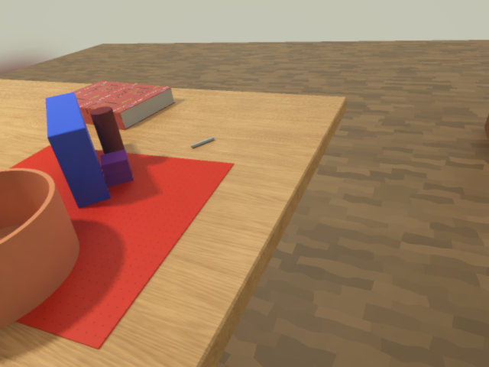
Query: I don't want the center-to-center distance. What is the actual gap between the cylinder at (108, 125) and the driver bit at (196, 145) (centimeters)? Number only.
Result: 9
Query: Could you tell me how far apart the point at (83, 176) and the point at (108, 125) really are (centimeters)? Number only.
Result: 8
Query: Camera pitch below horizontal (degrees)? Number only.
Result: 32
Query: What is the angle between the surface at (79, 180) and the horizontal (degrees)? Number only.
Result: 90
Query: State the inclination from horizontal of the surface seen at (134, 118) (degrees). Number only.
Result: 89
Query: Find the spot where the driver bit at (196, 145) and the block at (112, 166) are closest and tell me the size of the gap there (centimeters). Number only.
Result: 9
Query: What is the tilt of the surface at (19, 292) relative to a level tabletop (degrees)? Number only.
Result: 88
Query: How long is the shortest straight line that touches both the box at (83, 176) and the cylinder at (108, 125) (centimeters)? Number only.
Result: 1
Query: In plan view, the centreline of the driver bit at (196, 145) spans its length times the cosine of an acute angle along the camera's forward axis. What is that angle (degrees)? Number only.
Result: 56
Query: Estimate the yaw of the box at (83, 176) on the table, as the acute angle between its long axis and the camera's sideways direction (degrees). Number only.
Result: 63
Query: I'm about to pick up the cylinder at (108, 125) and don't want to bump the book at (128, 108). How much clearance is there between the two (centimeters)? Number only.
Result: 12
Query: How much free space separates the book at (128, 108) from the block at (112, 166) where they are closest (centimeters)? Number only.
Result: 15
